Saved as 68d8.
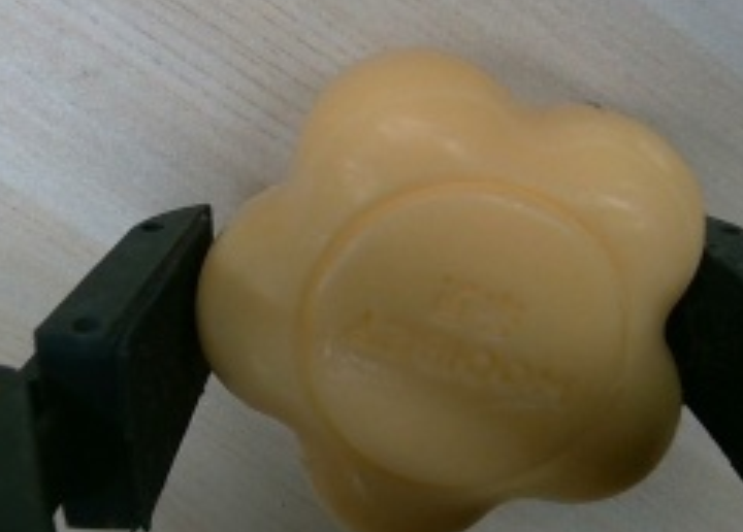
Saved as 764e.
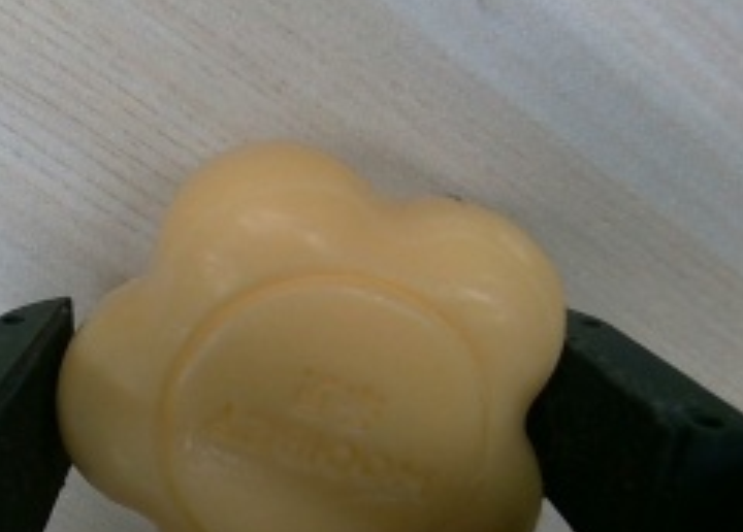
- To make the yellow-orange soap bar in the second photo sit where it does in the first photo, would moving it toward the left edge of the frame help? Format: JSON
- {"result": "no"}
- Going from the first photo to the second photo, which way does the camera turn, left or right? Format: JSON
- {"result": "right"}
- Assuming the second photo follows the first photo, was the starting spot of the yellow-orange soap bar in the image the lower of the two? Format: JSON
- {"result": "no"}
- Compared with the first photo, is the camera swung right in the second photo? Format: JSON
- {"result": "yes"}
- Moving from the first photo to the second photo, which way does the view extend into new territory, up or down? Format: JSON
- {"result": "up"}
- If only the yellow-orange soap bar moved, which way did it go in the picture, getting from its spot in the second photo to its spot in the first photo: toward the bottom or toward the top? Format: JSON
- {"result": "toward the top"}
